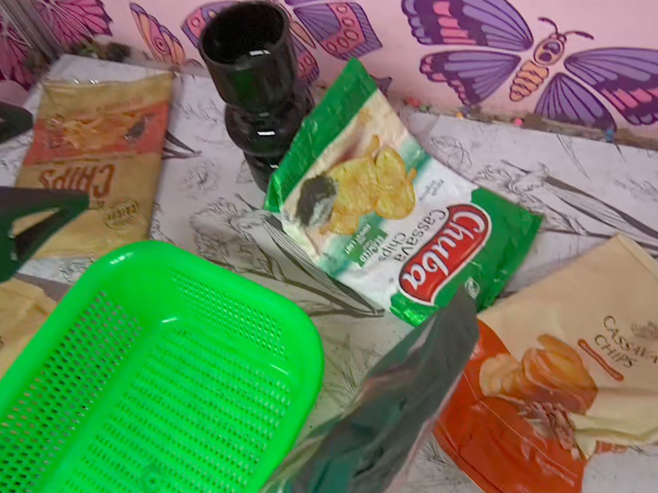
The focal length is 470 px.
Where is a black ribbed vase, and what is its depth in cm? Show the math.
Location: (261, 29)
Edge pixels: (225, 105), (299, 80)
Apparent size = √((299 − 225)² + (105 − 80)²) = 78 px
Actual size ≈ 7.8 cm
Distance = focal length × actual size ÷ apparent size = 470 × 7.8 ÷ 78 = 47.0 cm
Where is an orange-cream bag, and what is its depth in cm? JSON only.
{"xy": [601, 354], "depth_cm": 44.8}
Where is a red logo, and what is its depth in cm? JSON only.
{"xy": [459, 239], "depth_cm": 51.0}
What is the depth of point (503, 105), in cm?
61.1
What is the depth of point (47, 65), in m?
0.819
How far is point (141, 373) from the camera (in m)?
0.512
